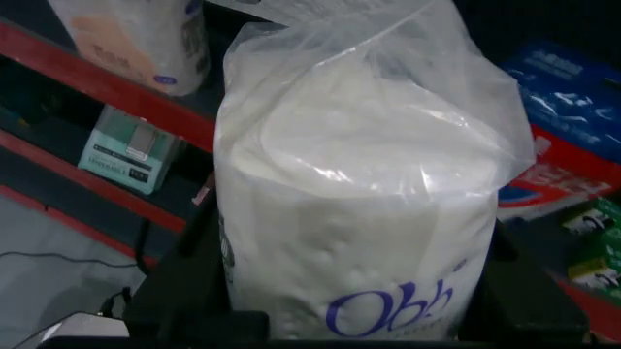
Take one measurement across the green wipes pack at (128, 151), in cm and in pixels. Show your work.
Actual span ≈ 18.0 cm
Endpoints: (90, 134), (167, 170)
Span in pixels = √((167 − 90)² + (170 − 134)²) = 85 px
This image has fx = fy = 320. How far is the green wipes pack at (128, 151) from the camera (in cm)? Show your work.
Depth = focal length × actual span ÷ span in pixels = 320 × 18.0 ÷ 85 = 67.8 cm
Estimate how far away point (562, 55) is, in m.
0.230
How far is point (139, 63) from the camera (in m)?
0.335
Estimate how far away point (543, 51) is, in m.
0.231
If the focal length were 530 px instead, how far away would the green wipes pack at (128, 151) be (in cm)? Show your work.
Depth = focal length × actual span ÷ span in pixels = 530 × 18.0 ÷ 85 = 112.2 cm
